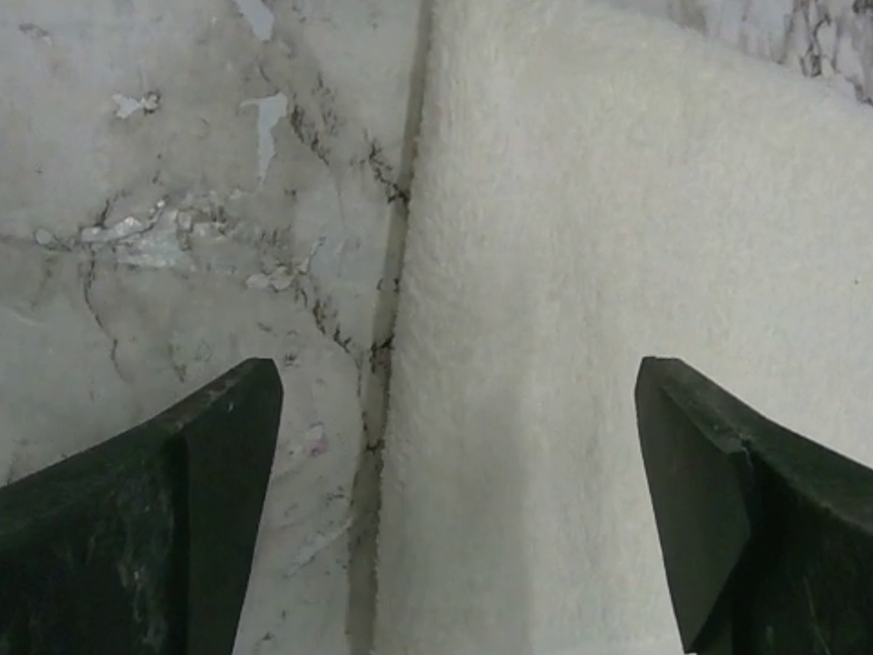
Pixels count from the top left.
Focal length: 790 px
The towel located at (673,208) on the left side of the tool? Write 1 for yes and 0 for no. 0
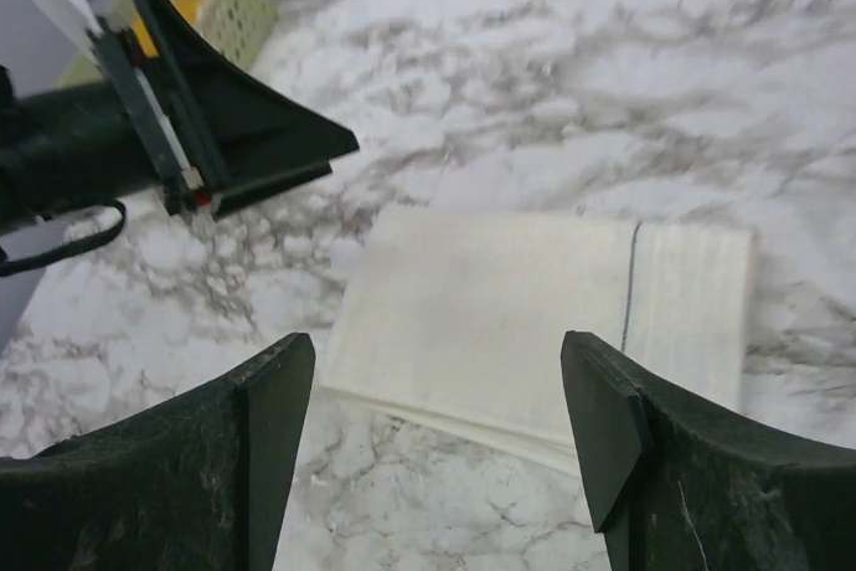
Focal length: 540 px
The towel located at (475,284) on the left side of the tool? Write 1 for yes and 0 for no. 0
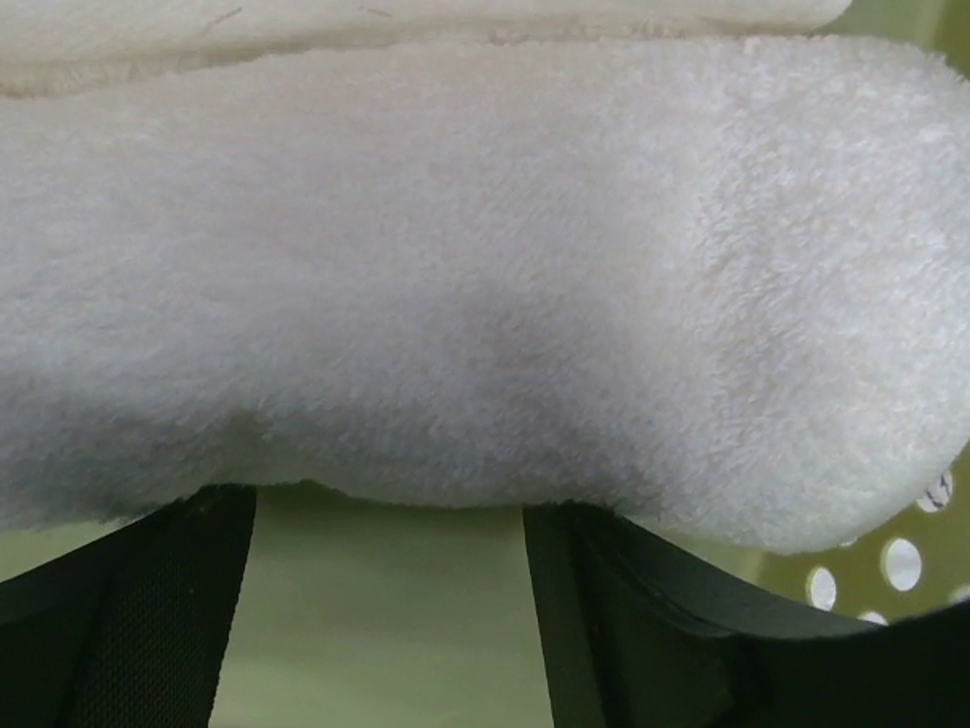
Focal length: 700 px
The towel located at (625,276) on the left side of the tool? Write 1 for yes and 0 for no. 0
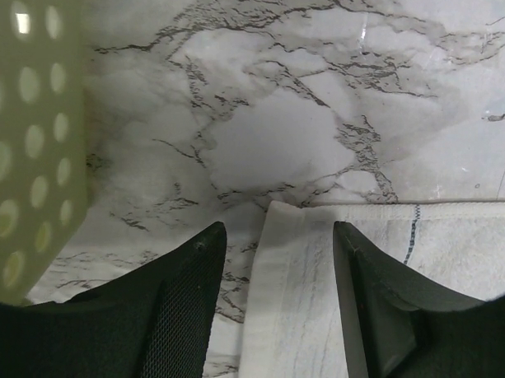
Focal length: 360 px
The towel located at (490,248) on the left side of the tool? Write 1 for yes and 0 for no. 0
